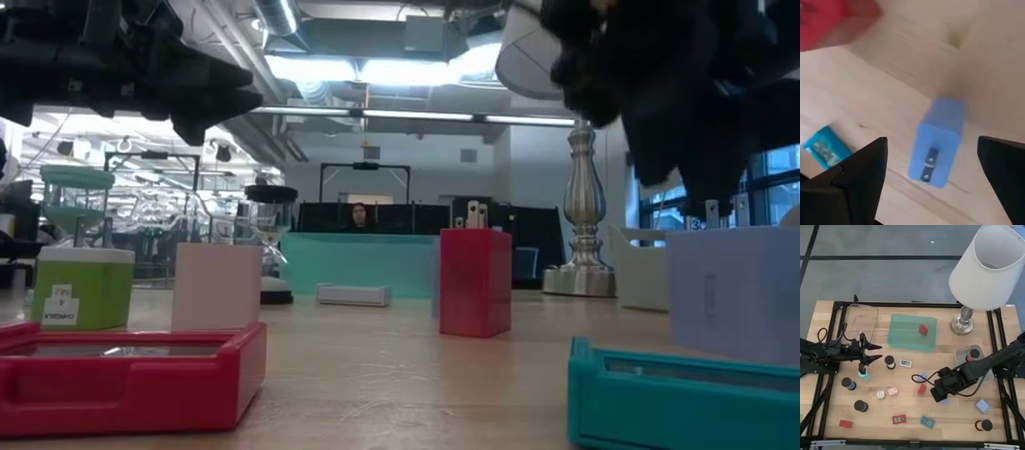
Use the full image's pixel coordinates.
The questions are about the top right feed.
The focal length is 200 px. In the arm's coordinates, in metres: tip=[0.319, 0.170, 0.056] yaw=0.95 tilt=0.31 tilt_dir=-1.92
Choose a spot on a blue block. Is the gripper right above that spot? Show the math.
Blue block: at (935, 150)
Going straight down, the gripper lands at: (941, 132)
Gap right in the image ≈ -0.003 m
Gap up in the image ≈ -0.012 m
Image right, in the arm's axes = (cos(yaw), sin(yaw)) = (cos(0.95), sin(0.95)) = (0.582, 0.813)
Image up, in the arm's axes = (-sin(yaw), cos(yaw)) = (-0.813, 0.582)
Move = gap right * image right + gap up * image up = -0.003 * (0.582, 0.813) + (-0.012) * (-0.813, 0.582) = (0.008, -0.009) m
New position = tip + move = (0.319, 0.170) + (0.008, -0.009) = (0.327, 0.161) m
Length of the move = sqrt(0.008^2 + (-0.009)^2) = 0.012 m
Lined up (within 0.02 m)? 0.012 < 0.02, so yes
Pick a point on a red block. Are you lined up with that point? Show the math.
Red block: at (819, 22)
Going straight down, the gripper lands at: (941, 132)
Gap right in the image ≈ -0.074 m
Gap up in the image ≈ 0.061 m
Image right, in the arm's axes = (cos(yaw), sin(yaw)) = (cos(0.95), sin(0.95)) = (0.582, 0.813)
Image up, in the arm's axes = (-sin(yaw), cos(yaw)) = (-0.813, 0.582)
Move = gap right * image right + gap up * image up = -0.074 * (0.582, 0.813) + 0.061 * (-0.813, 0.582) = (-0.093, -0.025) m
New position = tip + move = (0.319, 0.170) + (-0.093, -0.025) = (0.226, 0.145) m
Length of the move = sqrt((-0.093)^2 + (-0.025)^2) = 0.096 m
Lined up (within 0.02 m)? 0.096 >= 0.02, so no
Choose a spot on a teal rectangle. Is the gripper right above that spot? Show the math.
Teal rectangle: at (826, 147)
Going straight down, the gripper lands at: (941, 132)
Gap right in the image ≈ -0.127 m
Gap up in the image ≈ -0.063 m
Image right, in the arm's axes = (cos(yaw), sin(yaw)) = (cos(0.95), sin(0.95)) = (0.582, 0.813)
Image up, in the arm's axes = (-sin(yaw), cos(yaw)) = (-0.813, 0.582)
Move = gap right * image right + gap up * image up = -0.127 * (0.582, 0.813) + (-0.063) * (-0.813, 0.582) = (-0.023, -0.140) m
New position = tip + move = (0.319, 0.170) + (-0.023, -0.140) = (0.296, 0.030) m
Length of the move = sqrt((-0.023)^2 + (-0.140)^2) = 0.142 m
Lined up (within 0.02 m)? 0.142 >= 0.02, so no
